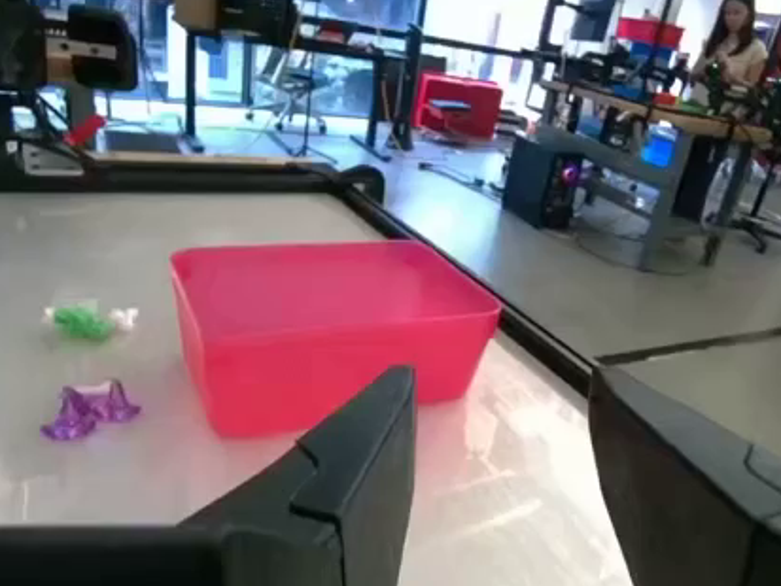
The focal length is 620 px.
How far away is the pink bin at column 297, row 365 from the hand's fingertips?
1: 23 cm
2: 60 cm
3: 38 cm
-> 1: 23 cm
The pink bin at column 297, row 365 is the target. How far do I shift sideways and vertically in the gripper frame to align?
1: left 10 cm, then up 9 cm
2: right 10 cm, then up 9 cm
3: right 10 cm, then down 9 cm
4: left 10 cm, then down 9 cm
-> 4: left 10 cm, then down 9 cm
